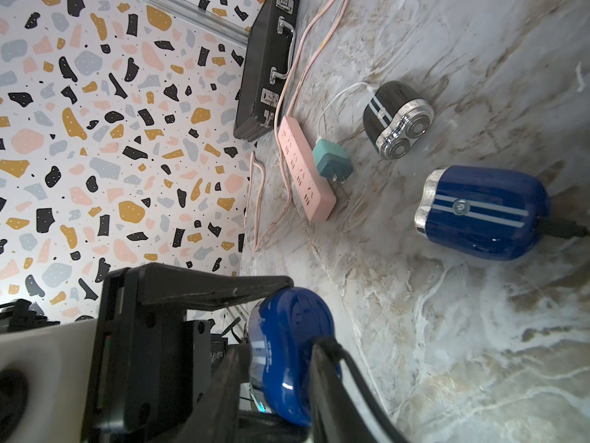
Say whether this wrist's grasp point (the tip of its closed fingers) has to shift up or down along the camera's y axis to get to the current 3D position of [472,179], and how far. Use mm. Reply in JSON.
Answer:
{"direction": "up", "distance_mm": 76}

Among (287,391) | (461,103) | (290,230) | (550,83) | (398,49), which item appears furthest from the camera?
(290,230)

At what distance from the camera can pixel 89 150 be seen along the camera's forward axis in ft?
1.95

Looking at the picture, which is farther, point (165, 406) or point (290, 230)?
point (290, 230)

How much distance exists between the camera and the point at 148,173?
66.0 cm

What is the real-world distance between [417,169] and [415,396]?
0.617ft

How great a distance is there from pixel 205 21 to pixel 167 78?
18.7 cm

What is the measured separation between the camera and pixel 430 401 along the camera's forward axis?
0.688ft

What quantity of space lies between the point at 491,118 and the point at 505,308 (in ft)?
0.42

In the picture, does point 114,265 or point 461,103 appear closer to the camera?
point 461,103

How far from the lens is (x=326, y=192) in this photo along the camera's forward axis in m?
0.34

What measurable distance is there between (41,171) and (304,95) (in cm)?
64.5

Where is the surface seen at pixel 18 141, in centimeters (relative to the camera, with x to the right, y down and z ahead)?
(-65.1, -17.5, 52.9)

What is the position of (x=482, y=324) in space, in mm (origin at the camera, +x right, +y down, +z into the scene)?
(132, 68, 187)

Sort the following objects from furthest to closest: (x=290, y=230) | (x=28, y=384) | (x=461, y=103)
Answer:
(x=290, y=230) > (x=461, y=103) > (x=28, y=384)

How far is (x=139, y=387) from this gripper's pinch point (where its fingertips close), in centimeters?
7.6

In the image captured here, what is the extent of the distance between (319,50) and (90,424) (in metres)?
0.52

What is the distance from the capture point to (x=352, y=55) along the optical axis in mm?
361

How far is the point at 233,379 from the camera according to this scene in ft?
0.26

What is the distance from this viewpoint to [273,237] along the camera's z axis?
20.40 inches

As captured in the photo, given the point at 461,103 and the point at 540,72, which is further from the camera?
the point at 461,103

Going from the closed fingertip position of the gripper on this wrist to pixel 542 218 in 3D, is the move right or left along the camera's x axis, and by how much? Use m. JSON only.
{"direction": "right", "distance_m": 0.147}

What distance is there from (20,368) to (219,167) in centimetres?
72.1

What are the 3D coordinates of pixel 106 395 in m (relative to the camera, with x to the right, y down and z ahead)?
(-0.089, 0.077, 0.110)

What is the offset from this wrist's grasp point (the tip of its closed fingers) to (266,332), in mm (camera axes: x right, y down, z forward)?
(-6, -2, 20)

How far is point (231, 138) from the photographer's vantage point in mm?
759

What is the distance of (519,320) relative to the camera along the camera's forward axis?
170 mm
